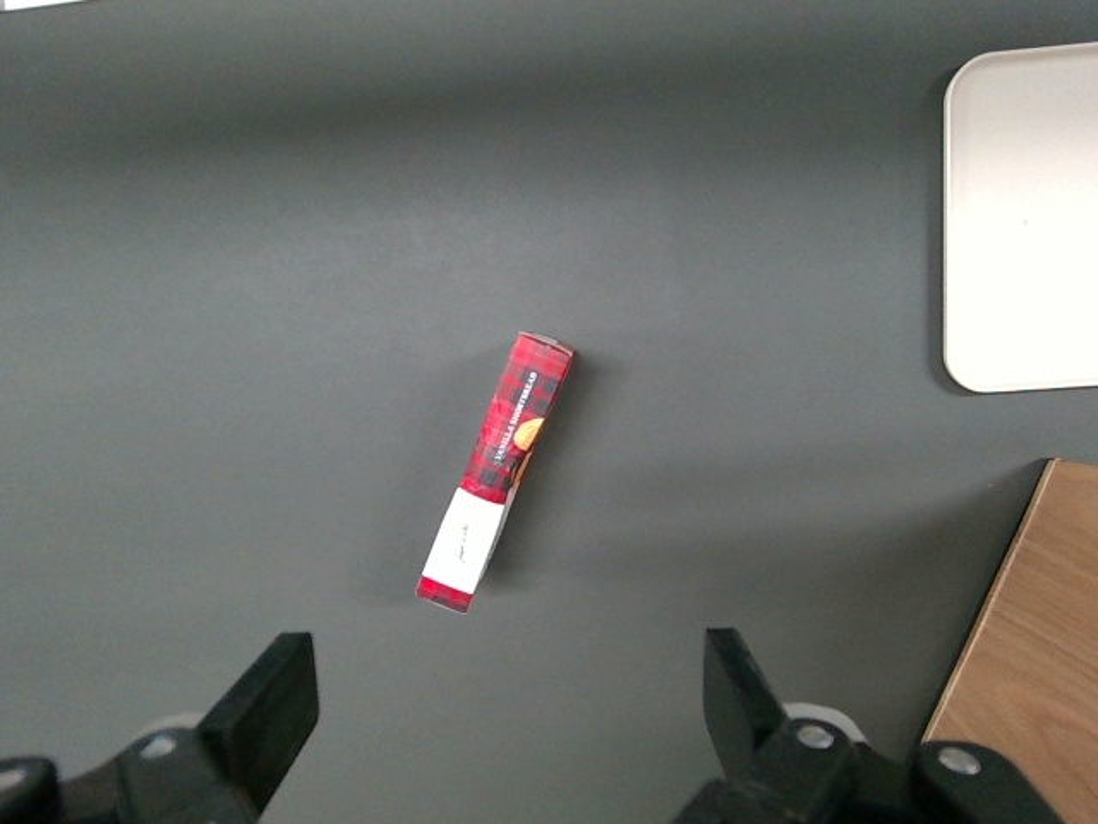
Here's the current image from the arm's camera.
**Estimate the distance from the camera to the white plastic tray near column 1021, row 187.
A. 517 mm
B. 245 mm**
A.

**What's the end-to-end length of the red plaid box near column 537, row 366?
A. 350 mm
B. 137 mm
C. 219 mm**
C.

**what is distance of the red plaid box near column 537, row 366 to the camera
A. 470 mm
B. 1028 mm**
A.

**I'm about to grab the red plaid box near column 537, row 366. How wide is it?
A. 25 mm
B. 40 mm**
B.

